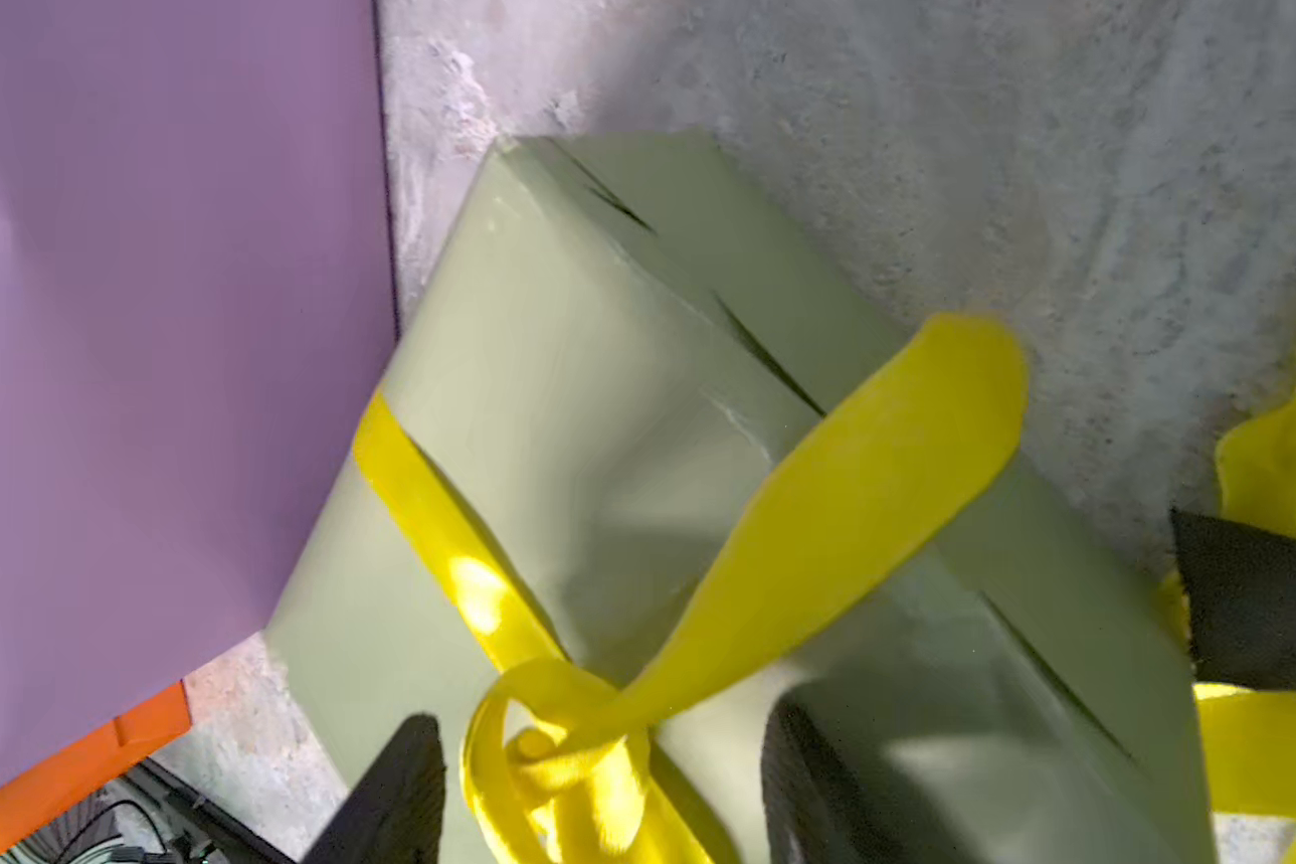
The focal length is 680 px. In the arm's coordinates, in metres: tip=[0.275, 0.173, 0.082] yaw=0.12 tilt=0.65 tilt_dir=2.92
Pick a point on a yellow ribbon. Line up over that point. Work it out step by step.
Yellow ribbon: pixel (573, 811)
Where the gripper would land: (599, 744)
Offset right in the picture ≈ -0.006 m
Offset up in the picture ≈ -0.018 m
Picture right, in the arm's axes = (cos(yaw), sin(yaw)) = (cos(0.12), sin(0.12)) = (0.993, 0.120)
Picture up, in the arm's axes = (-sin(yaw), cos(yaw)) = (-0.120, 0.993)
Move = offset right · picture right + offset up · picture up = -0.006 · (0.993, 0.120) + (-0.018) · (-0.120, 0.993) = (-0.004, -0.019) m
Goal = tip + move = (0.275, 0.173) + (-0.004, -0.019) = (0.271, 0.154) m
Distance to move = √((-0.004)² + (-0.019)²) = 0.019 m
Lined up before the move (within 0.02 m)? 0.019 < 0.02, so yes
